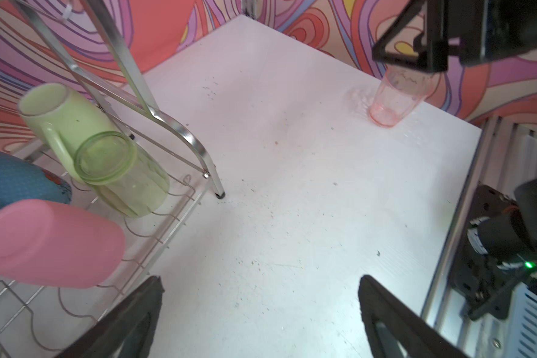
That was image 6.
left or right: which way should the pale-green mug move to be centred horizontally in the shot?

Right

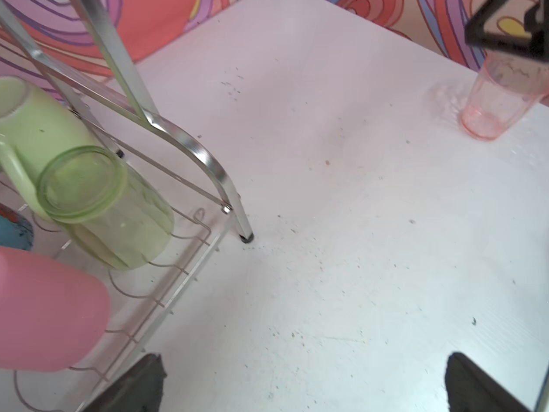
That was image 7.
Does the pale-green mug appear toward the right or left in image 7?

Left

